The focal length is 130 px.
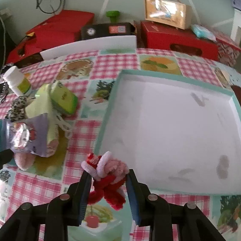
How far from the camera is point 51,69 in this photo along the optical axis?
383 millimetres

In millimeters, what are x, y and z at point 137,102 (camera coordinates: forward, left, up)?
(260, -34, 37)

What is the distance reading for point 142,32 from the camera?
0.507 meters

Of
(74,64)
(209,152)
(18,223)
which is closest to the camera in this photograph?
(18,223)

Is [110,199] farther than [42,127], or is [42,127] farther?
[42,127]

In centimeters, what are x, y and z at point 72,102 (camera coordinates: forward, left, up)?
(25.2, 9.5, 3.8)

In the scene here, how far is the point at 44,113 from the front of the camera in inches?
6.64

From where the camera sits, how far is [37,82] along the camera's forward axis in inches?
14.14

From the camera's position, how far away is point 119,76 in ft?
0.895

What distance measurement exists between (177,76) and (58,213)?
306 millimetres

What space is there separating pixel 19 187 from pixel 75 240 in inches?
5.99

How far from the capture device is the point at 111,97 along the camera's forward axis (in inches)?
9.46

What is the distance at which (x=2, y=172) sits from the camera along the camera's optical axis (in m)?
0.195

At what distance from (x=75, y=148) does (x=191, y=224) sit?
0.207 metres

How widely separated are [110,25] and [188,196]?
21.10 inches

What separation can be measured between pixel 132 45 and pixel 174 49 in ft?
0.567

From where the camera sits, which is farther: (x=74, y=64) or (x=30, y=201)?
(x=74, y=64)

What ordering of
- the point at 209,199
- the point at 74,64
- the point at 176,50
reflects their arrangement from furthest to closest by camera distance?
the point at 176,50 > the point at 74,64 > the point at 209,199

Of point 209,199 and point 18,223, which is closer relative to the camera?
point 18,223

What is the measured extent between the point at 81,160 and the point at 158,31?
0.524 metres

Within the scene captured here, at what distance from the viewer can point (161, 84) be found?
286 mm

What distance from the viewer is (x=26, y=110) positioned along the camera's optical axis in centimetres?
18.6

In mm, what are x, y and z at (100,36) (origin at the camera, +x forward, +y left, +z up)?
(414, 63, 318)
